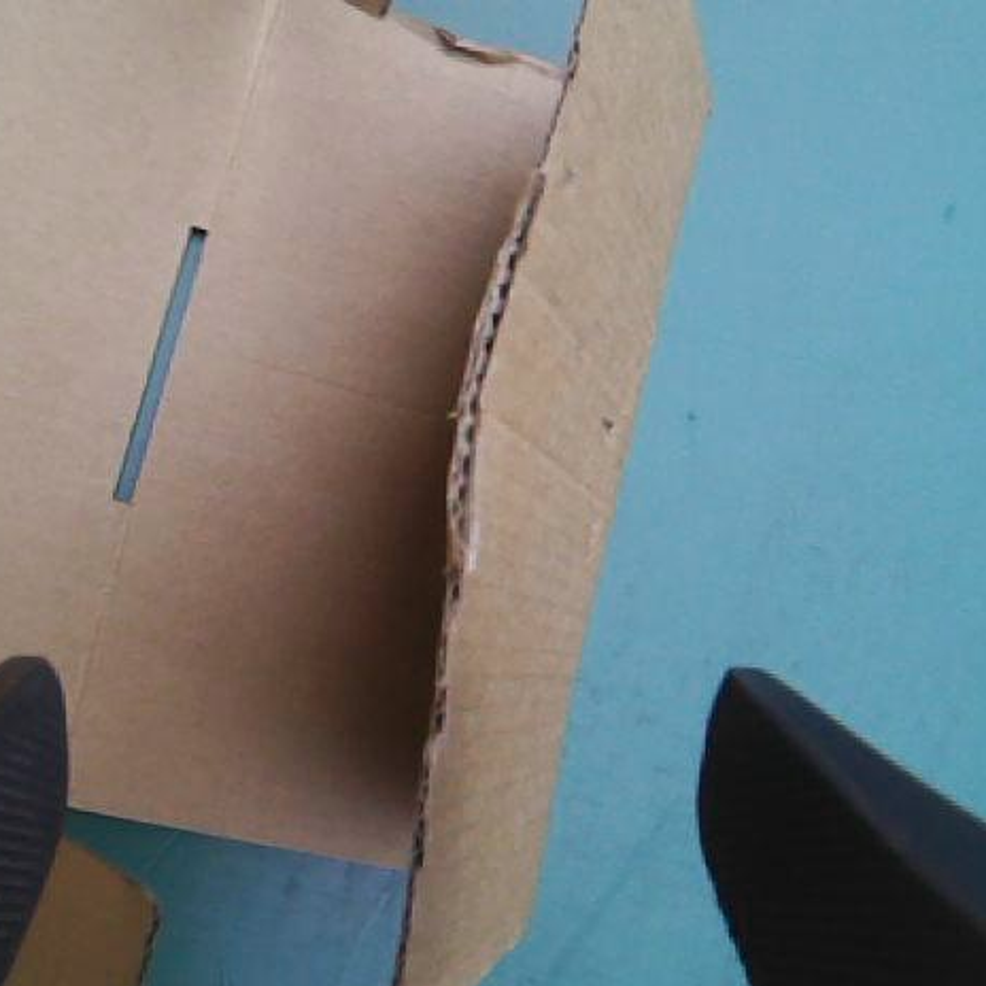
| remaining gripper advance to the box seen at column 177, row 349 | 11.4 cm |
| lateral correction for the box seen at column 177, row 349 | left |
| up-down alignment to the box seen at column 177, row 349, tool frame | 1.7 cm up |
